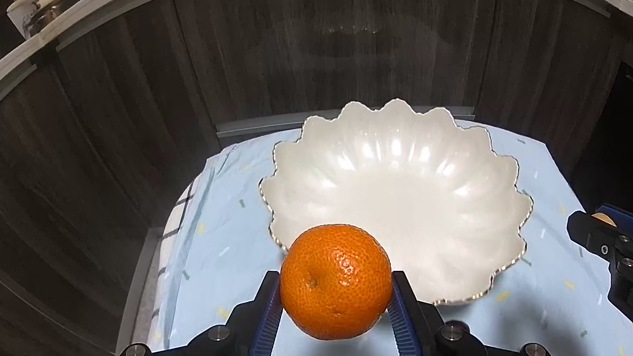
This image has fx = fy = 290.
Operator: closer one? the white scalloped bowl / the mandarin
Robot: The nearer one is the mandarin.
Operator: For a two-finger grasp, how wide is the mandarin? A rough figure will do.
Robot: My estimate is 4 centimetres.
